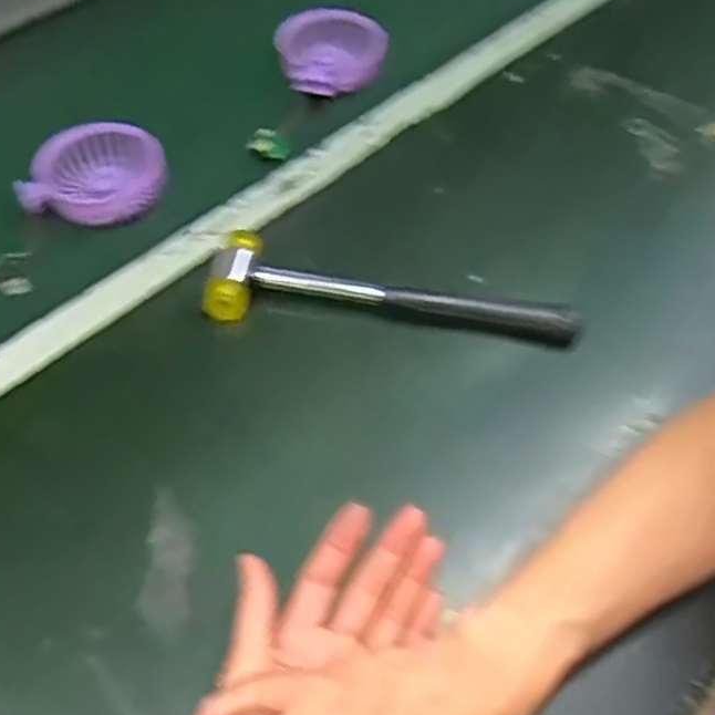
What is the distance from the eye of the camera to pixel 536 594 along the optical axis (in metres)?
0.38

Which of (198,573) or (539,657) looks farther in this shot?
(198,573)

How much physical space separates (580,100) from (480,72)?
9.0 centimetres

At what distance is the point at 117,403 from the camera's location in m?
0.45

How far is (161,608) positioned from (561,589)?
205 mm

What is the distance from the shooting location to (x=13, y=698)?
36.4 cm

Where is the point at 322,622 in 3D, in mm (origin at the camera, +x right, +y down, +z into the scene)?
(-17, 130, 368)

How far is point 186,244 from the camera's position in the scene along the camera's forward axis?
54.5 centimetres

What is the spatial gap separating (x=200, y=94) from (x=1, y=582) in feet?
1.50

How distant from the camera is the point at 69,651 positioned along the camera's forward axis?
377 mm

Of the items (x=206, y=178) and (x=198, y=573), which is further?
(x=206, y=178)

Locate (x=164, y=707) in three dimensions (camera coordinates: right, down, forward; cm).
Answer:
(-9.6, 17.3, 36.9)

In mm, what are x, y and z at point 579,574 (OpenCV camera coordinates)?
(112, 110, 384)

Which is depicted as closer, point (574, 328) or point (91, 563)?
point (91, 563)

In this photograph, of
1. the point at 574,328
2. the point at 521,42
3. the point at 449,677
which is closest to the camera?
the point at 449,677

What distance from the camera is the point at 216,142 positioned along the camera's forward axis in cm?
69.1

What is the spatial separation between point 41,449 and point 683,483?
35.3cm

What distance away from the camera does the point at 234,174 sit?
0.69 metres

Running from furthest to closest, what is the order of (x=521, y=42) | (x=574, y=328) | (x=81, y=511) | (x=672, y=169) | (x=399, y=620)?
(x=521, y=42) → (x=672, y=169) → (x=574, y=328) → (x=81, y=511) → (x=399, y=620)

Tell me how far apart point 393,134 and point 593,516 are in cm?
35.9

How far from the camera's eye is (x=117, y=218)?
569 millimetres

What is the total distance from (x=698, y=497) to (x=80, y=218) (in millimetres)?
461

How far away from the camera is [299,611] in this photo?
0.37 meters
